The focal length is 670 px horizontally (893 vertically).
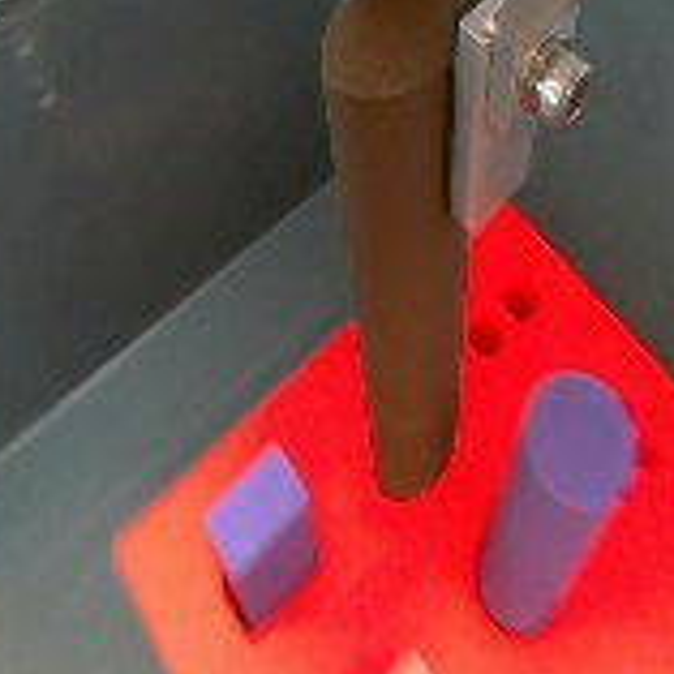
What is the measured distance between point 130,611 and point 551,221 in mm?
265

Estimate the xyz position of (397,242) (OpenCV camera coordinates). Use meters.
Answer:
(0.013, -0.015, 0.141)

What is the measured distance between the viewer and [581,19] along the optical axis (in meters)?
0.352

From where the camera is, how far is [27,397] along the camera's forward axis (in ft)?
1.190

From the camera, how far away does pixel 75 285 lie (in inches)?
13.93

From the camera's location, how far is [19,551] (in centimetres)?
34.4

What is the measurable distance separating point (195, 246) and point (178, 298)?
2.5cm

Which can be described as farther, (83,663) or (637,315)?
(637,315)

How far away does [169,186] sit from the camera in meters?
0.364

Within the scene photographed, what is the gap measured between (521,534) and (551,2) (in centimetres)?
14.3

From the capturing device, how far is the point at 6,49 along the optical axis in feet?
0.957

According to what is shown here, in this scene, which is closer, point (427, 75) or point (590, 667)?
point (427, 75)

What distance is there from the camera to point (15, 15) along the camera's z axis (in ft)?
0.948

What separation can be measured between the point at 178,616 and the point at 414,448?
4.87 inches

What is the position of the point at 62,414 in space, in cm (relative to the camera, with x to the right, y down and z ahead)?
(-14.4, 3.0, 37.3)

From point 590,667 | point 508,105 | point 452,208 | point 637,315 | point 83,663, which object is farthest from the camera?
point 637,315

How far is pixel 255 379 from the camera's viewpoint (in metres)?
0.376

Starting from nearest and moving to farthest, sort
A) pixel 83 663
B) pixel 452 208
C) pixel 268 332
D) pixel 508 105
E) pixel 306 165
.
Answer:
pixel 508 105 < pixel 452 208 < pixel 83 663 < pixel 268 332 < pixel 306 165

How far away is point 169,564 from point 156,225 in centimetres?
14.4

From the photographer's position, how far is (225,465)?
0.303 metres

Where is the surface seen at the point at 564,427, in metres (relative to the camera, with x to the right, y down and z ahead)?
(0.066, 0.020, 0.192)

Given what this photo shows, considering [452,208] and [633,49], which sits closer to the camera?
[452,208]

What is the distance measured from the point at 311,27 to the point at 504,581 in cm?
25.2
